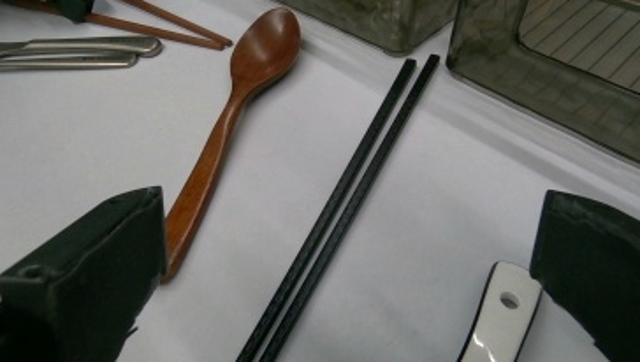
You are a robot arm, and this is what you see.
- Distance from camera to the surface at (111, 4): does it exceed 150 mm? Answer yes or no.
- yes
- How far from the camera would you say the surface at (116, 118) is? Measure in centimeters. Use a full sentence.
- Seen from the camera, the surface at (116, 118) lies at a depth of 22.5 cm.
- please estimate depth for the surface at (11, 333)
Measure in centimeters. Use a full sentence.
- Measured from the camera, the surface at (11, 333) is 5.2 cm away.
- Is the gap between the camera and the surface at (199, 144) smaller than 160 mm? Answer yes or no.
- no
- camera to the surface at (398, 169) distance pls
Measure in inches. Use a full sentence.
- The z-distance from the camera to the surface at (398, 169) is 7.1 in.
